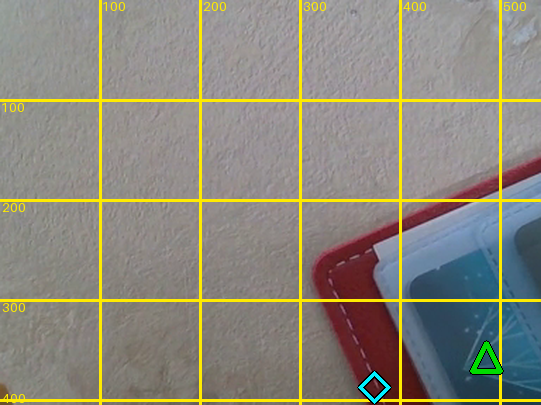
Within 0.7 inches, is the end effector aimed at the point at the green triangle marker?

no

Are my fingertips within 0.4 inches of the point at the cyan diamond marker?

no

